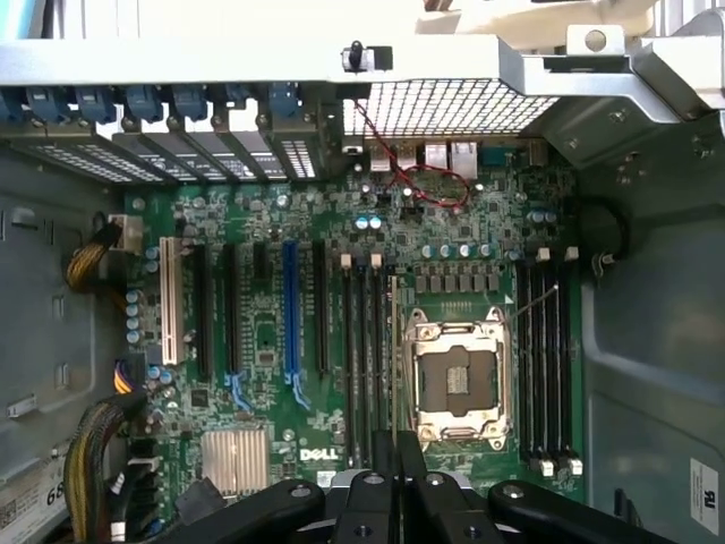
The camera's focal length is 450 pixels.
<question>So how far away from us is the surface at [266, 109] in this picture? Round it. Write numbers in words.</question>
<answer>twenty centimetres</answer>
<question>Find the distance between the surface at [414, 407] and the camera. Round it. Write numbers in words.</question>
<answer>thirty-one centimetres</answer>
<question>depth from camera for the surface at [275, 24]
Round it. Write numbers in words.</question>
<answer>thirty-three centimetres</answer>
